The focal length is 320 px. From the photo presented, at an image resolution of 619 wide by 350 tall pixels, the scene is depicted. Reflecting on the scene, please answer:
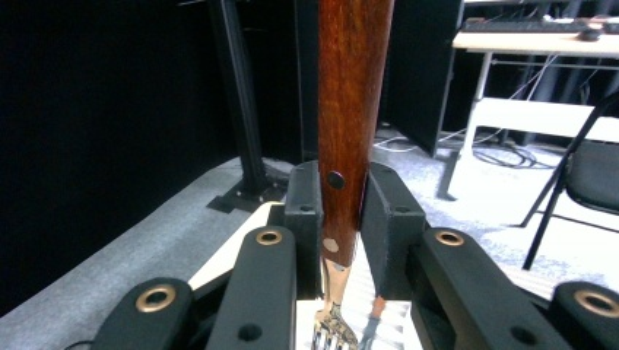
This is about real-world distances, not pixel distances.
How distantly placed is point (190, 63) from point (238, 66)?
0.660ft

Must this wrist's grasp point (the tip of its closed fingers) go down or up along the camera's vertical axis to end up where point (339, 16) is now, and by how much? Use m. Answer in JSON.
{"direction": "up", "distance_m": 0.039}

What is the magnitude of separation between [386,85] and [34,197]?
188.3cm

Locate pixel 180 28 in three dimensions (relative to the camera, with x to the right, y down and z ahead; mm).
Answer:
(-508, -578, 1246)

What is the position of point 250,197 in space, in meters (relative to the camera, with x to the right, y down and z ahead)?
(-0.313, 0.123, 1.701)

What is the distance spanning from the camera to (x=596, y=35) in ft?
3.613

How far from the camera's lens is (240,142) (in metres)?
1.535

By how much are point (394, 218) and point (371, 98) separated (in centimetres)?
2.9

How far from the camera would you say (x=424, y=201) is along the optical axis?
158.6cm

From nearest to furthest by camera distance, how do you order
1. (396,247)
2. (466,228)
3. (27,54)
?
(396,247)
(27,54)
(466,228)

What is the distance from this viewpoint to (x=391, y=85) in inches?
80.40

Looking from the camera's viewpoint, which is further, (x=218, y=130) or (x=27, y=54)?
(x=218, y=130)

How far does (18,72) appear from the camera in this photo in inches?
33.78

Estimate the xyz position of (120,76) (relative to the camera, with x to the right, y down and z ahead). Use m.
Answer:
(-0.653, -0.341, 1.093)

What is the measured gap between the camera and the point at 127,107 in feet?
3.732

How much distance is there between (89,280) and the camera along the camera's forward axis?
50.70 inches

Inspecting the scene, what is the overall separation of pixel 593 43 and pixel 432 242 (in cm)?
150.3

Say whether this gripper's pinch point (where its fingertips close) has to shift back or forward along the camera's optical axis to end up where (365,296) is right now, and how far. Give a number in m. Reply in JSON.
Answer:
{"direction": "forward", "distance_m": 0.340}

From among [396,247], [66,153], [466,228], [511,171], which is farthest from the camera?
[511,171]

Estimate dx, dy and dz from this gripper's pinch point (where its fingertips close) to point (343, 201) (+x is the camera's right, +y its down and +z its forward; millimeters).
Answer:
(1, 1, -21)

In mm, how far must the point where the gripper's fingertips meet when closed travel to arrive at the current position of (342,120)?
40

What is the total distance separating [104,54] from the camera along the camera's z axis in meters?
1.032

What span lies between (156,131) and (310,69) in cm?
69.2

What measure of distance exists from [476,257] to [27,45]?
1.190 metres

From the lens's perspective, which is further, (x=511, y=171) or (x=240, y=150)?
(x=511, y=171)

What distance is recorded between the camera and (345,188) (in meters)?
0.089

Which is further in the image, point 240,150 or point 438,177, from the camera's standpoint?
point 438,177
